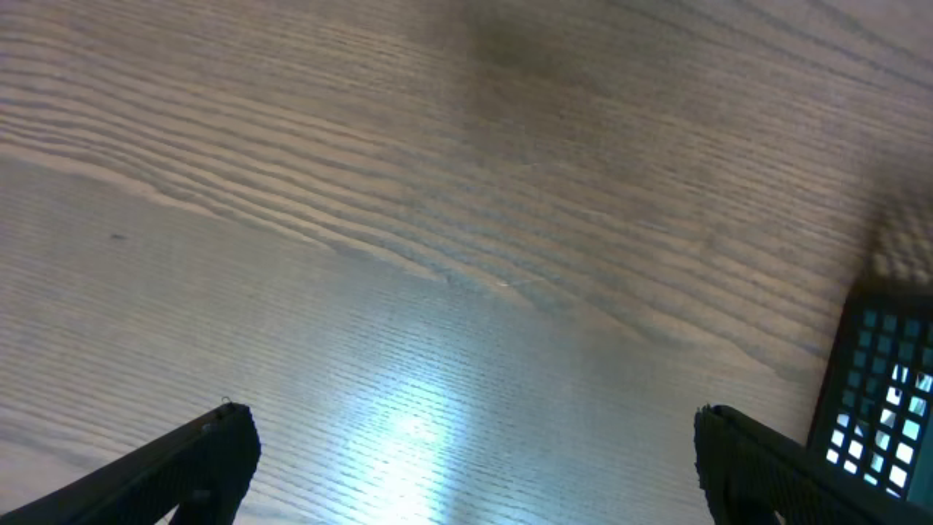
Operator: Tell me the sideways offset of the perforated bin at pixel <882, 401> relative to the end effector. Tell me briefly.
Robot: Around 9.4 inches to the right.
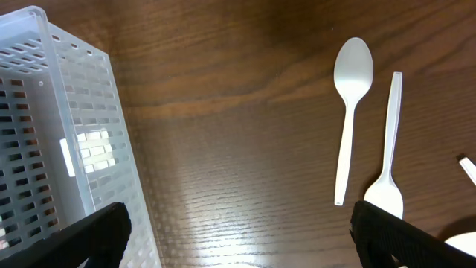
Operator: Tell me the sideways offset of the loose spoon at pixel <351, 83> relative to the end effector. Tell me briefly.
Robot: Around 4.4 inches to the right.
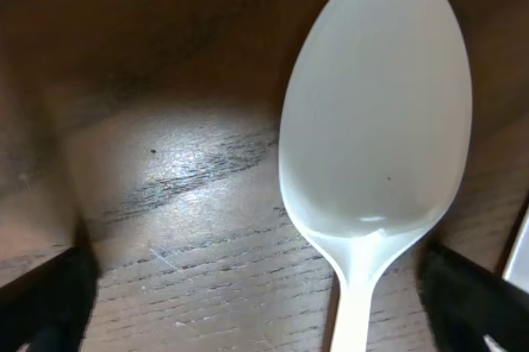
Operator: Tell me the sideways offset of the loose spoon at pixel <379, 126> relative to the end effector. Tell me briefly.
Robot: Around 1.0 inches to the right.
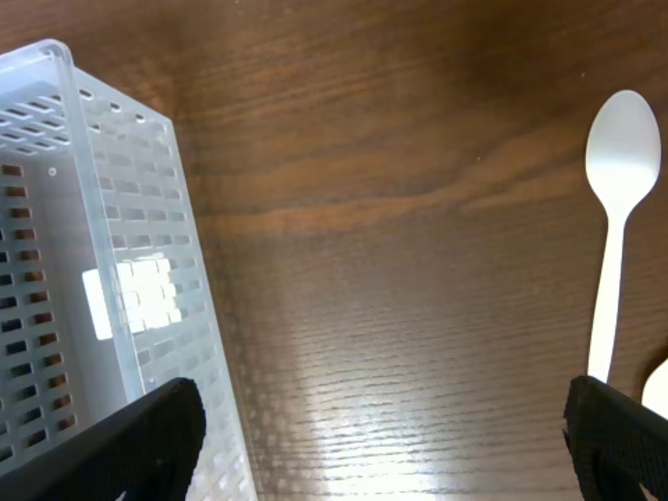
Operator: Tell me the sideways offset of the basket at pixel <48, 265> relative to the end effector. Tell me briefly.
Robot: Around 8.3 inches to the left.
